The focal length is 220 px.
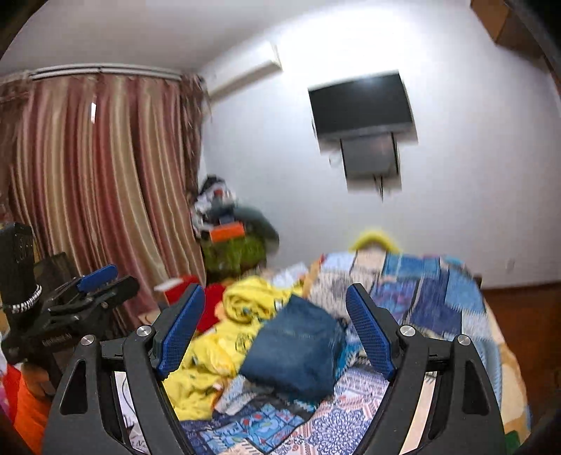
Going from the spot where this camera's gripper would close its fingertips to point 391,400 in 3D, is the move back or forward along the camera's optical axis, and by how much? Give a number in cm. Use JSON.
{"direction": "back", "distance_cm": 8.7}

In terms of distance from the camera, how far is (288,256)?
202.3cm

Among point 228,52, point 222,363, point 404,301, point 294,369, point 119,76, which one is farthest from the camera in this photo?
point 228,52

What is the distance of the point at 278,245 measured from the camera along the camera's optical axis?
6.710ft

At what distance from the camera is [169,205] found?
180.1 centimetres

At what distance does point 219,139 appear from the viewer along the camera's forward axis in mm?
2119

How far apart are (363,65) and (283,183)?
4.089 ft

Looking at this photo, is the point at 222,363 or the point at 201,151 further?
the point at 201,151

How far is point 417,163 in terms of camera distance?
122.2cm

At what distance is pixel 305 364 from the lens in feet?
1.39

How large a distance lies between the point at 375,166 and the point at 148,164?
1858mm

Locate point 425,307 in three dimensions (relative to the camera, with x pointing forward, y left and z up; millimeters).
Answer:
(540, -493, -243)

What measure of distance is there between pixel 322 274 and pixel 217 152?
1872mm

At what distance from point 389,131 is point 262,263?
5.235 ft

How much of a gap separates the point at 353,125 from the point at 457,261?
1121 mm

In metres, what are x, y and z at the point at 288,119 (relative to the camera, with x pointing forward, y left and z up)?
(1.660, -0.132, 0.961)

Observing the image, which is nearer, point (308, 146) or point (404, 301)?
point (404, 301)

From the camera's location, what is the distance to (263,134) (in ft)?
6.01

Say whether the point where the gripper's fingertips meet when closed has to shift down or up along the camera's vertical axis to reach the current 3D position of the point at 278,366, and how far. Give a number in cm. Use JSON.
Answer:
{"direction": "down", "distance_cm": 27.2}

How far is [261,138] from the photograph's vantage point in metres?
1.85

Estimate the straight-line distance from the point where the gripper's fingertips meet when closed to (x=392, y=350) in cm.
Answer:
7.9

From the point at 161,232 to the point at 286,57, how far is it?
1960 millimetres

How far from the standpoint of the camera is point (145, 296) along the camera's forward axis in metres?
1.51

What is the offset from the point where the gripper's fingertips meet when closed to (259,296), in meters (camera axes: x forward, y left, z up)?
(0.591, 0.048, -0.186)

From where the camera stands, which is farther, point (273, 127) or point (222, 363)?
point (273, 127)

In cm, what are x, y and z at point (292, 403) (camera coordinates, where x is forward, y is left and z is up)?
(37.6, -4.5, -38.9)

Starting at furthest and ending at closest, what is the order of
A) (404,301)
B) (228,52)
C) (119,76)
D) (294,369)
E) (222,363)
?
1. (228,52)
2. (119,76)
3. (404,301)
4. (222,363)
5. (294,369)
